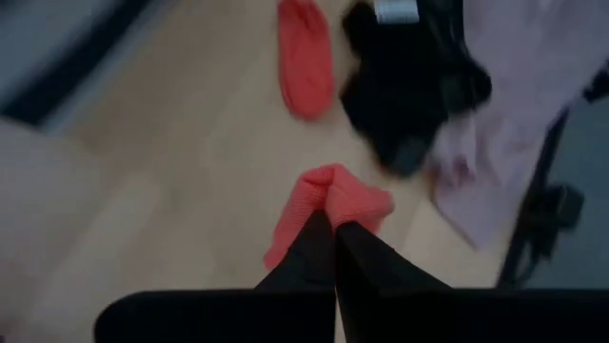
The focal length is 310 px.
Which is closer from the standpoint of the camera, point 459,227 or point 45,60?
point 45,60

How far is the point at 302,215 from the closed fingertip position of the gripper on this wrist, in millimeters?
22

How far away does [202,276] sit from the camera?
0.30m

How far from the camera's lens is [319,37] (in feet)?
1.22

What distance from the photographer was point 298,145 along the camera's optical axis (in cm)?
35.2

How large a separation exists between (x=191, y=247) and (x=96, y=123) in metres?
0.17

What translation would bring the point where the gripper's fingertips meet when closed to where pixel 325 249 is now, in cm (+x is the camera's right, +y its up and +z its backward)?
(-0.5, 0.1, 3.3)

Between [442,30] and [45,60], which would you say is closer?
[45,60]

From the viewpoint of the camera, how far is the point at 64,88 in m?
0.29

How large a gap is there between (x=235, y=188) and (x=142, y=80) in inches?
6.39

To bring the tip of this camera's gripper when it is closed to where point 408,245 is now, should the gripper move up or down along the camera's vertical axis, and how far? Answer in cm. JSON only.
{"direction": "down", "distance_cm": 6.0}

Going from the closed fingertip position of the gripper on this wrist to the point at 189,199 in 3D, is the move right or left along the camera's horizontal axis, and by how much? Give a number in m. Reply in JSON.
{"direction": "left", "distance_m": 0.132}

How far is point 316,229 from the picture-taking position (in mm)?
90

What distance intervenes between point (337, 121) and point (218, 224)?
0.583 ft

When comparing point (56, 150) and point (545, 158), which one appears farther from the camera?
point (545, 158)

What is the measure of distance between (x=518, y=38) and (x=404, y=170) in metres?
0.24

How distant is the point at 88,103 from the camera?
1.079 feet

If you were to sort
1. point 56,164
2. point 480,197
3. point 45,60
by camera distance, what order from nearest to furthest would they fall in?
point 45,60, point 56,164, point 480,197

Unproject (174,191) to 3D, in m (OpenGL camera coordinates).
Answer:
(-0.138, -0.018, -0.321)

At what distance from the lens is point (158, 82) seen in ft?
1.13

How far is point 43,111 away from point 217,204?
18.4 centimetres

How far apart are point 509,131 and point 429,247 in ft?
0.57

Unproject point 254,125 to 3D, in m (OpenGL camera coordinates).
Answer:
(-0.059, 0.056, -0.350)

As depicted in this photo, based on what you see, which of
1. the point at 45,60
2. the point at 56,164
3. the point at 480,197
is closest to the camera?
the point at 45,60

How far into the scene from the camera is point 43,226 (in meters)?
0.29

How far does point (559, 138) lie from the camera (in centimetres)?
41.0

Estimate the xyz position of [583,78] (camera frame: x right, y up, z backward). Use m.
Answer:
(0.337, 0.117, -0.371)
